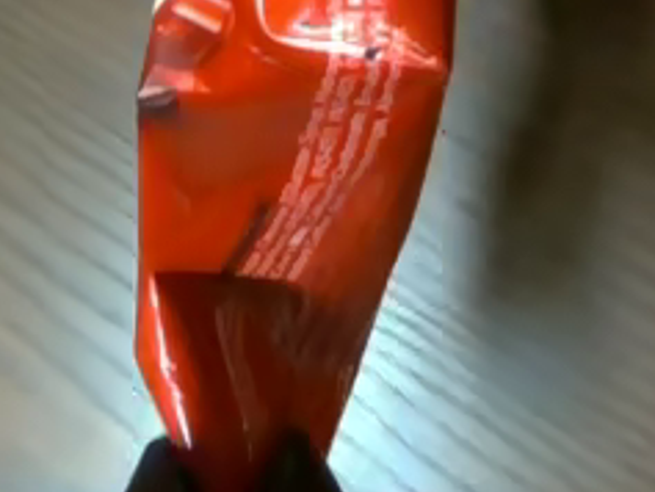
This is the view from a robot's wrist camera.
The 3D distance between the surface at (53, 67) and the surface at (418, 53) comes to 109 millimetres.
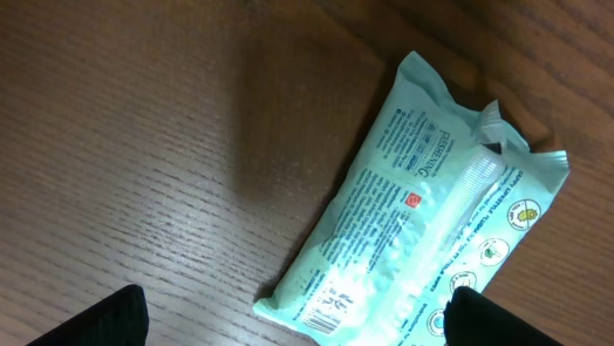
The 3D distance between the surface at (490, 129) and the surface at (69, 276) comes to 195 millimetres.
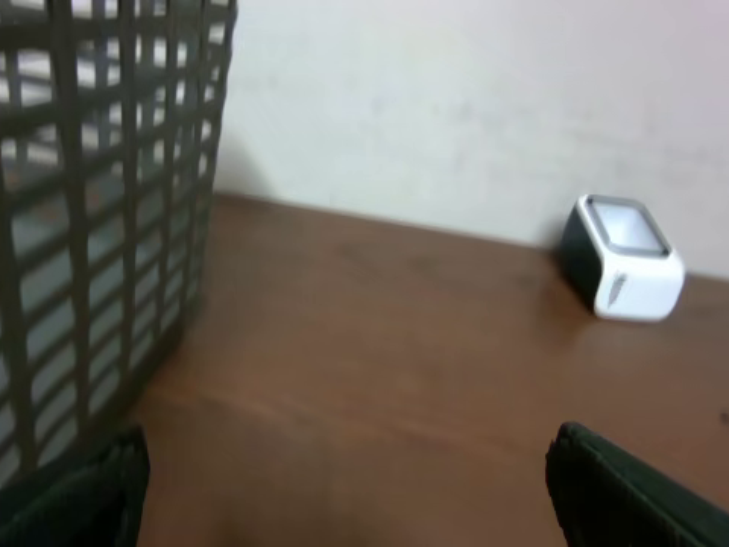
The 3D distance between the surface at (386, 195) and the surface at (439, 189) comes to 65 millimetres.
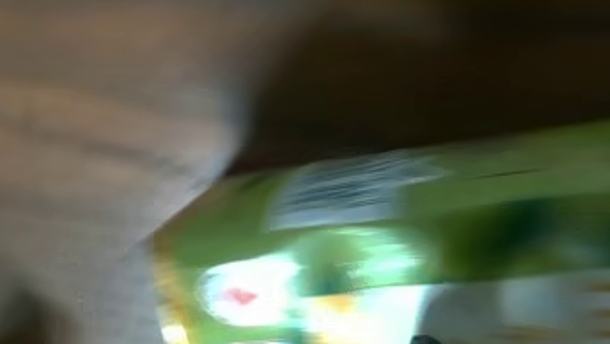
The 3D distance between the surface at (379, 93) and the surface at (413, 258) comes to 42 millimetres.
